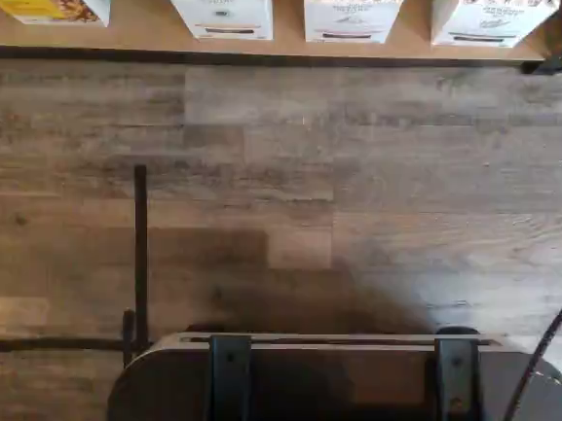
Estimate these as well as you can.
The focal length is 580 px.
In terms of depth, which comes first from the camera: the spot at pixel (31, 363) or the dark mount seen at (231, 386)?

The dark mount seen at (231, 386), I think.

Along the viewing direction, how far away is the spot at pixel (280, 83)? [centimeters]

Depth: 96.9cm.

Which has the lower depth value, the spot at pixel (448, 270) or the spot at pixel (331, 339)?

The spot at pixel (331, 339) is closer.

So how far away from us is the spot at pixel (232, 295) in this picture? [centimeters]

Its depth is about 97.2cm.

What's the camera depth reading for the spot at pixel (104, 219)? [centimeters]

Estimated at 98.5cm.

